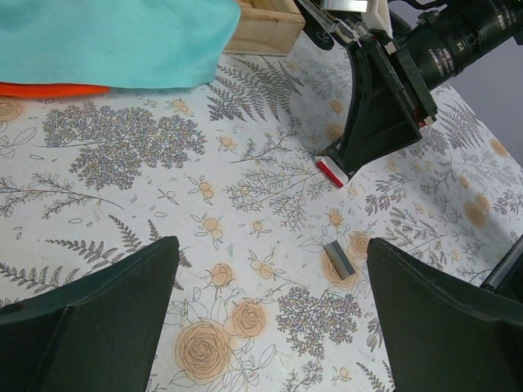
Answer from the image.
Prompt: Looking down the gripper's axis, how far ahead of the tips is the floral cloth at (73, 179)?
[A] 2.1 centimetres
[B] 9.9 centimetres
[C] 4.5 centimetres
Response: B

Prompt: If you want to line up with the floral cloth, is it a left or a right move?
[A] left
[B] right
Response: A

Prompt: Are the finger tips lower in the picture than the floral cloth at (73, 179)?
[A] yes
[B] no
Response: A

